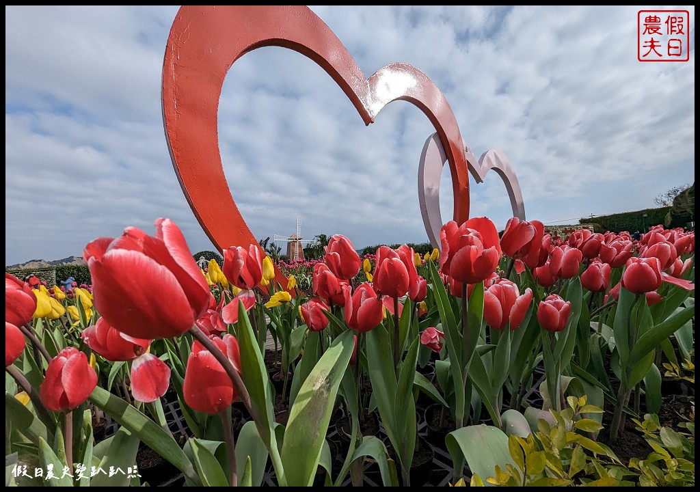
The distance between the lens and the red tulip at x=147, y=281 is 191 millimeters.
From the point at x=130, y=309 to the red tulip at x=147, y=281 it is 18 millimeters.
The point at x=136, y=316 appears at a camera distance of 199 millimeters.
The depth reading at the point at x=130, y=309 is 196 millimeters.
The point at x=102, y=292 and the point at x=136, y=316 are 19 millimeters apart.
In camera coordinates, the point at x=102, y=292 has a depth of 189 millimeters.
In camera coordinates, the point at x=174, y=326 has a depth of 204 millimeters.
